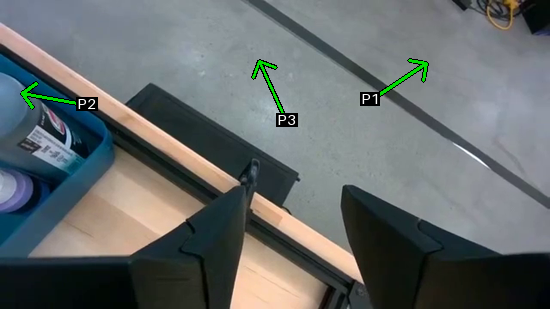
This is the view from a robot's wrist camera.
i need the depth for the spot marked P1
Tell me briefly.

Roughly 65.8 in from the viewpoint.

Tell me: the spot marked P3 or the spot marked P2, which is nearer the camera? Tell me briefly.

The spot marked P2 is closer to the camera.

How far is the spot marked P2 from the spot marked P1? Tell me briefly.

Best guess: 75.1 in.

